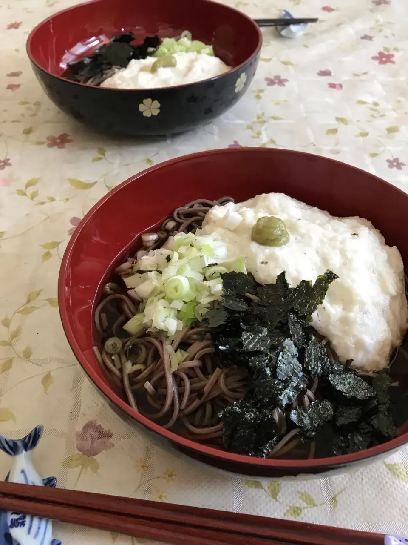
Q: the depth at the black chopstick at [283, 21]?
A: 46.5cm.
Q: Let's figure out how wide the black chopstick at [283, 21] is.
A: 0.6cm.
